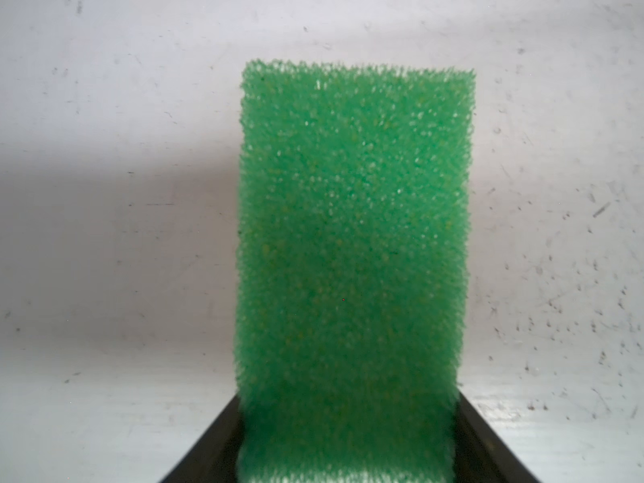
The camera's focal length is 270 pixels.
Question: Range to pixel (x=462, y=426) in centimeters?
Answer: 7.2 centimeters

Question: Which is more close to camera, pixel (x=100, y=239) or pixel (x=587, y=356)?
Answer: pixel (x=587, y=356)

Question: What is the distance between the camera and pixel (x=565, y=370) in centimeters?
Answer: 12.8 centimeters

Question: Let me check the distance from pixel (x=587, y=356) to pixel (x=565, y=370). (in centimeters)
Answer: 1.3 centimeters

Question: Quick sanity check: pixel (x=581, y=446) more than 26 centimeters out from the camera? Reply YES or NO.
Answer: NO

